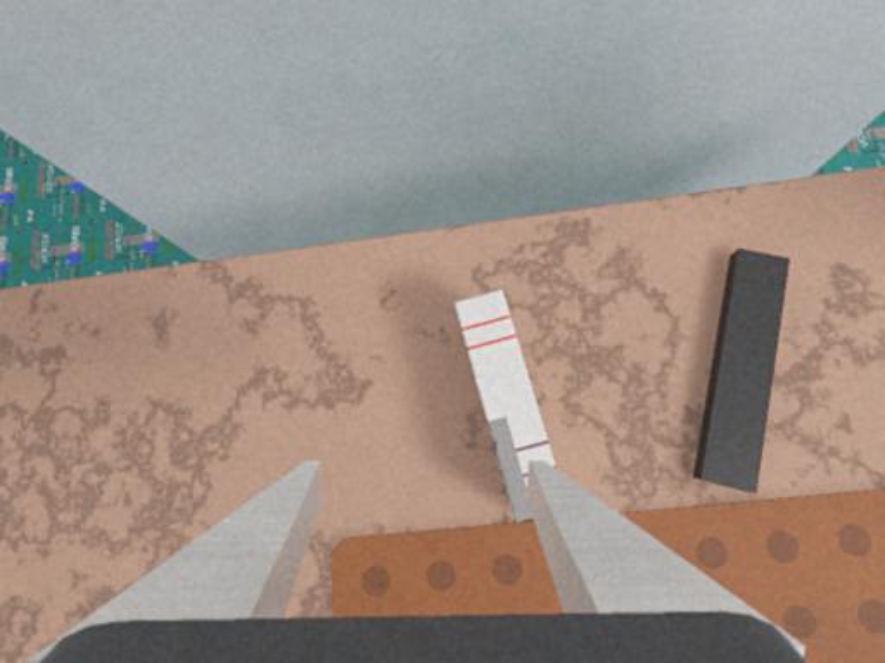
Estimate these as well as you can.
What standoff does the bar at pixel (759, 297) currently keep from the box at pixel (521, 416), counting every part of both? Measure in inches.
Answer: 2.8 in
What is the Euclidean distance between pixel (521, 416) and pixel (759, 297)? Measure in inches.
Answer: 5.9 in
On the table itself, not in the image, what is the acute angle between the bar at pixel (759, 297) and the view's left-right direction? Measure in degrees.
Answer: 75 deg
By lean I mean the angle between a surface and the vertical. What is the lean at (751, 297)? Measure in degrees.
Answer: 90 deg
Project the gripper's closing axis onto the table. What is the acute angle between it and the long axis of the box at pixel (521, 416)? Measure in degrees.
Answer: 76 deg
